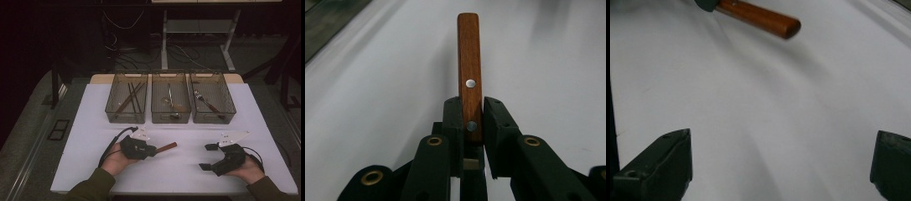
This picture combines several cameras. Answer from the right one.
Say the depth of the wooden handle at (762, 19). 7 inches.
